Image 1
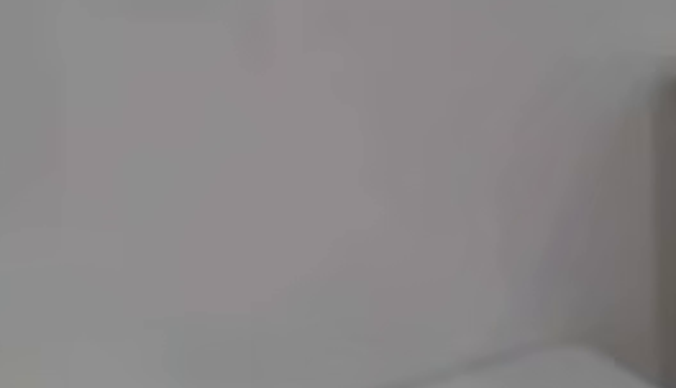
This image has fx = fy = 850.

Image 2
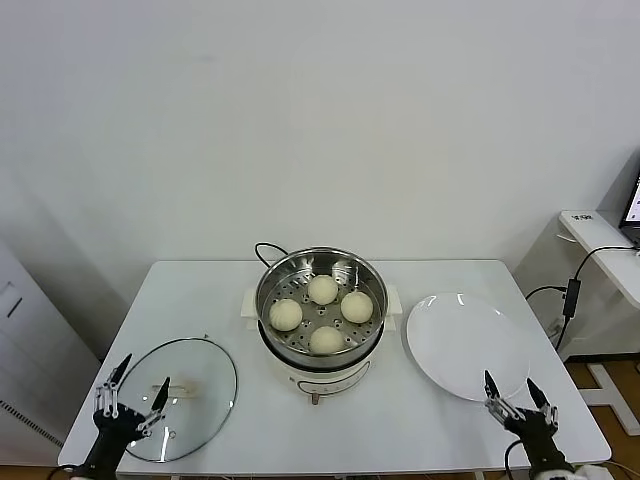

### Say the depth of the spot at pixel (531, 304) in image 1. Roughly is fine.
0.73 metres

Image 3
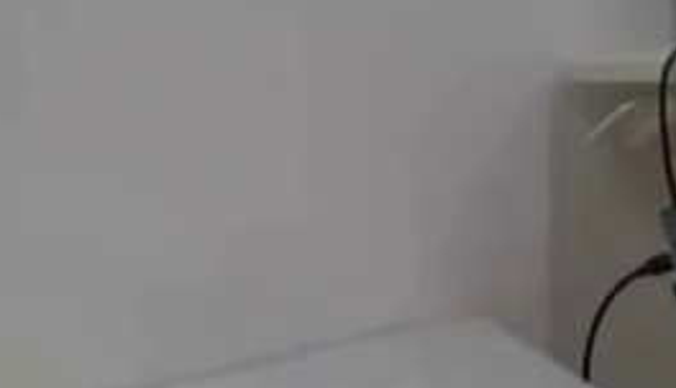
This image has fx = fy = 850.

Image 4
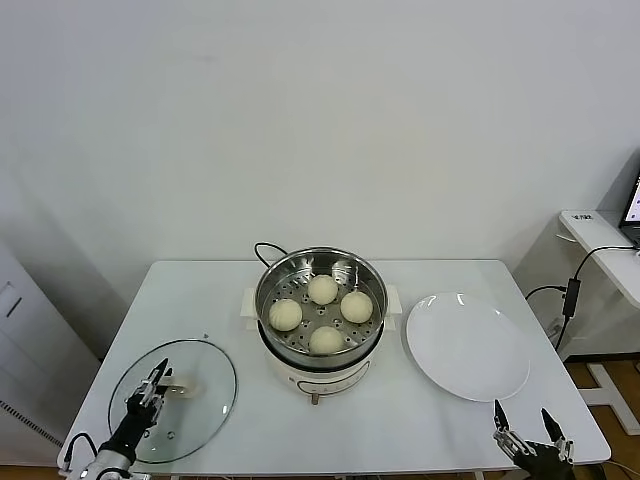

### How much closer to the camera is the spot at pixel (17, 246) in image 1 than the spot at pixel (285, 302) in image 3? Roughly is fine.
0.13 metres

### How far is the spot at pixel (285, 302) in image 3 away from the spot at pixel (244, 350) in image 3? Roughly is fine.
0.06 metres

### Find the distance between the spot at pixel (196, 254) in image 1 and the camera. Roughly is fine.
0.67 metres

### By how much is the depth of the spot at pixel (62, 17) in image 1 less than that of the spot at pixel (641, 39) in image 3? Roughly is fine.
0.19 metres

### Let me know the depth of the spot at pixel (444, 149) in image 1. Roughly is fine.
0.70 metres

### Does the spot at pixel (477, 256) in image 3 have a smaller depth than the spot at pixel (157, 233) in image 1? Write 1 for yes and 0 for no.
0

